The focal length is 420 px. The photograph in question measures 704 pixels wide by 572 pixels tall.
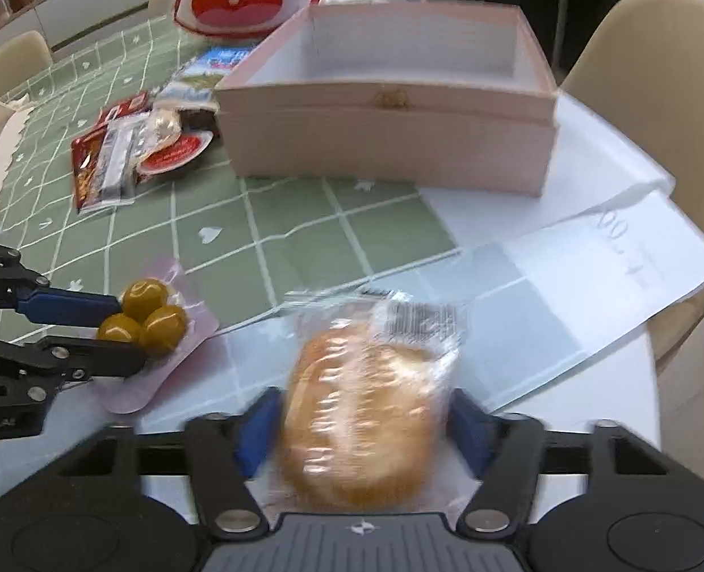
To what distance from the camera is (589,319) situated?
0.182m

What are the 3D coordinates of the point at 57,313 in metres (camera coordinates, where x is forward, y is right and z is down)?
(0.173, -0.146, 0.013)

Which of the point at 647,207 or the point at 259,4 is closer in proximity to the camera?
the point at 647,207

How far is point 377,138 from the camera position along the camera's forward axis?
0.765 ft

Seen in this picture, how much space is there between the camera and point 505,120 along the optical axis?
204mm

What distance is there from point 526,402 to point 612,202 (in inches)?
5.94

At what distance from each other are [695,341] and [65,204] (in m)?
1.459

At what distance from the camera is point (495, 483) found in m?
0.064

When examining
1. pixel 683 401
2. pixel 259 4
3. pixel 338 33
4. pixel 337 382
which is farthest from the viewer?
pixel 683 401

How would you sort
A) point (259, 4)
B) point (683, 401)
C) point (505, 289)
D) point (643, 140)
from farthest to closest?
point (683, 401) > point (643, 140) > point (259, 4) > point (505, 289)

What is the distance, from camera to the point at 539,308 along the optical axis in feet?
0.623

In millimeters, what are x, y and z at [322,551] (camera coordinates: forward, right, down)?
(50, -4, 37)

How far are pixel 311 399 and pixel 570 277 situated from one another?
6.05 inches

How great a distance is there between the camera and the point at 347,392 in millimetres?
117

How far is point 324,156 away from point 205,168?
10.0 cm

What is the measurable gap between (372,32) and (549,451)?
385 mm

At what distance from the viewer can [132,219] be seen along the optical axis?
0.267m

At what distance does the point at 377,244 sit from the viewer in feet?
0.737

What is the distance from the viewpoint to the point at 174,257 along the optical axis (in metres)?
0.237

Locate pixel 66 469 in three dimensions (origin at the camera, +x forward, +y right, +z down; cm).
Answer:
(6.3, -5.6, 3.5)

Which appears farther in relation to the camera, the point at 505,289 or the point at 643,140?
the point at 643,140

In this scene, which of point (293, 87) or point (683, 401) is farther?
point (683, 401)

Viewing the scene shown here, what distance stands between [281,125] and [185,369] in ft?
0.488
